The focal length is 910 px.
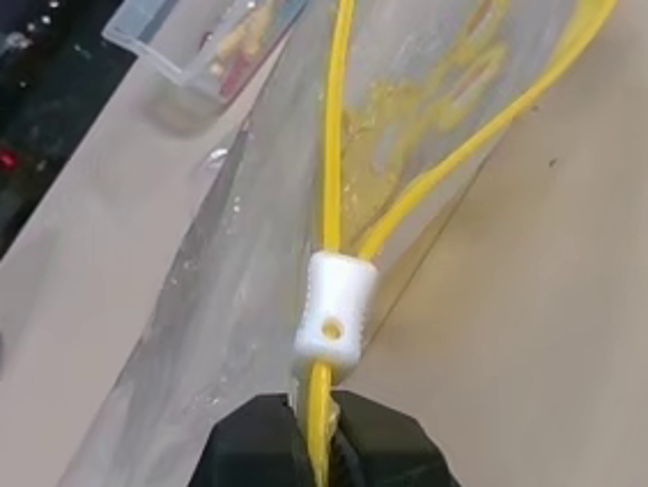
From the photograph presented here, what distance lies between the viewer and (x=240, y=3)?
42.5 cm

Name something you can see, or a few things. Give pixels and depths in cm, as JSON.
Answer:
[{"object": "white slider", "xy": [336, 302], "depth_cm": 9.3}]

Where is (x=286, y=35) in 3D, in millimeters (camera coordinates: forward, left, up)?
(401, 17, 88)

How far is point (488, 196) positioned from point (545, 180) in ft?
0.047

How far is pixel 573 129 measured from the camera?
19.6cm

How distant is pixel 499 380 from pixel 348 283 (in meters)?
0.080

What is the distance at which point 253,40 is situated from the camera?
40.1 cm

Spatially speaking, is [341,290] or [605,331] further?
[605,331]

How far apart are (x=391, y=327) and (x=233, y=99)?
0.214m

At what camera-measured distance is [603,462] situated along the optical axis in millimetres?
140

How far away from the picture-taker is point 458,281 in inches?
7.58

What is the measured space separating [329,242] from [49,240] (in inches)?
15.69

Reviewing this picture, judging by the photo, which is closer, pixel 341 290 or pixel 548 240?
pixel 341 290

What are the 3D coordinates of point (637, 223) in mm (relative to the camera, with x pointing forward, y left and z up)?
(168, -55, 3)

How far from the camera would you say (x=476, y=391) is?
0.168m

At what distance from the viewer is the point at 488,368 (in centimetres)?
17.0

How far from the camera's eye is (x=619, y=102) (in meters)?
0.192
